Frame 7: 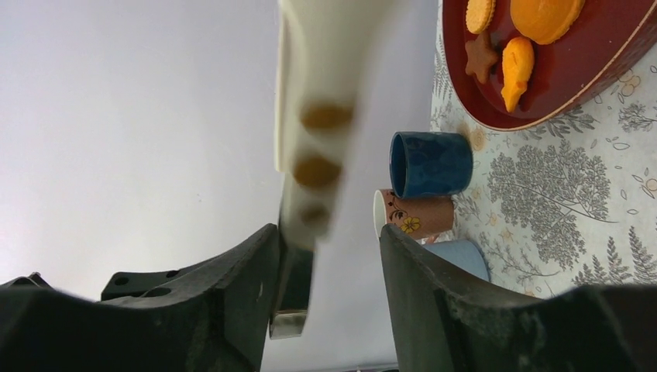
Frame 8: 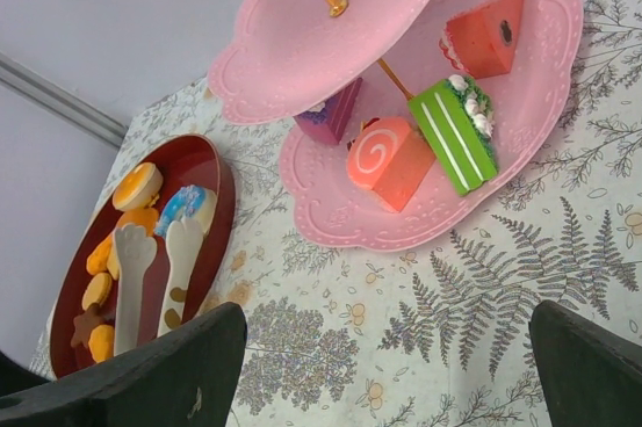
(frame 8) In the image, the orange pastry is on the left.
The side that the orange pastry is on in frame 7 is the right.
